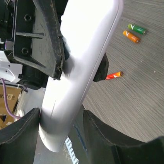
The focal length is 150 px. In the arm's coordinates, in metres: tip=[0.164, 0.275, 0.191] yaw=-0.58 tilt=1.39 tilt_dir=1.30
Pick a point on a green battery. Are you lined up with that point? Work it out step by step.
Green battery: pixel (137, 29)
Spot straight below the gripper: (157, 124)
Gap right in the image ≈ 0.006 m (measured parallel to the ground, though from here the point appears left of the landing spot)
Gap up in the image ≈ 0.175 m
Image right, in the arm's axes = (cos(yaw), sin(yaw)) = (cos(-0.58), sin(-0.58)) = (0.836, -0.548)
Image up, in the arm's axes = (-sin(yaw), cos(yaw)) = (0.548, 0.836)
Move = gap right × image right + gap up × image up = 0.006 × (0.836, -0.548) + 0.175 × (0.548, 0.836) = (0.101, 0.143) m
Target = tip + move = (0.164, 0.275) + (0.101, 0.143) = (0.265, 0.418) m
Distance to move = √(0.101² + 0.143²) = 0.175 m
Lined up (within 0.02 m)? 0.175 ≥ 0.02, so no
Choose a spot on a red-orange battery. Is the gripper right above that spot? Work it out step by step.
Red-orange battery: pixel (113, 75)
Spot straight below the gripper: (157, 124)
Gap right in the image ≈ -0.062 m
Gap up in the image ≈ 0.109 m
Image right, in the arm's axes = (cos(yaw), sin(yaw)) = (cos(-0.58), sin(-0.58)) = (0.836, -0.548)
Image up, in the arm's axes = (-sin(yaw), cos(yaw)) = (0.548, 0.836)
Move = gap right × image right + gap up × image up = -0.062 × (0.836, -0.548) + 0.109 × (0.548, 0.836) = (0.008, 0.125) m
Target = tip + move = (0.164, 0.275) + (0.008, 0.125) = (0.172, 0.400) m
Distance to move = √(0.008² + 0.125²) = 0.125 m
Lined up (within 0.02 m)? 0.125 ≥ 0.02, so no
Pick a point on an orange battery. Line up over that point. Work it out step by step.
Orange battery: pixel (131, 36)
Spot straight below the gripper: (157, 124)
Gap right in the image ≈ -0.008 m
Gap up in the image ≈ 0.168 m
Image right, in the arm's axes = (cos(yaw), sin(yaw)) = (cos(-0.58), sin(-0.58)) = (0.836, -0.548)
Image up, in the arm's axes = (-sin(yaw), cos(yaw)) = (0.548, 0.836)
Move = gap right × image right + gap up × image up = -0.008 × (0.836, -0.548) + 0.168 × (0.548, 0.836) = (0.085, 0.145) m
Target = tip + move = (0.164, 0.275) + (0.085, 0.145) = (0.249, 0.420) m
Distance to move = √(0.085² + 0.145²) = 0.168 m
Lined up already (within 0.02 m)? 0.168 ≥ 0.02, so no
